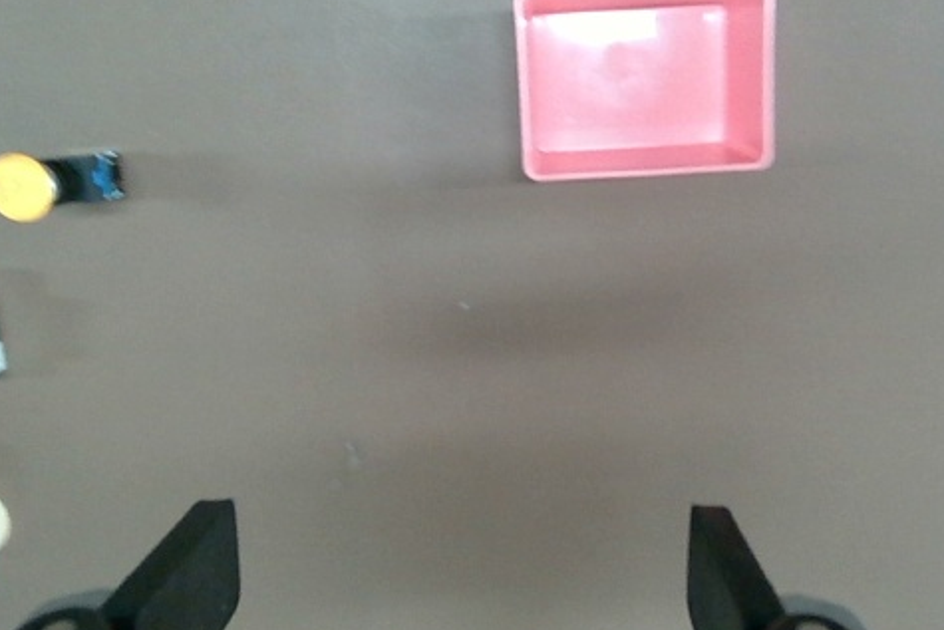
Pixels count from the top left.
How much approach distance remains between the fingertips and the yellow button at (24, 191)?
28.3 cm
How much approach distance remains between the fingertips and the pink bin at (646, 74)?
35.7 cm
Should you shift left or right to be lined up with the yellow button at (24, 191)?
left
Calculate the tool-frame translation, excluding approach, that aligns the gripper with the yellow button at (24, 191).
left: 27.0 cm, then up: 5.8 cm
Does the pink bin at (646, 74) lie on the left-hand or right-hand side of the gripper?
right
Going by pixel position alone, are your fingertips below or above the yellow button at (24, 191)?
below
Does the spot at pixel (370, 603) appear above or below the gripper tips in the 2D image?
below
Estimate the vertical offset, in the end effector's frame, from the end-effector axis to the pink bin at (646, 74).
up: 13.1 cm
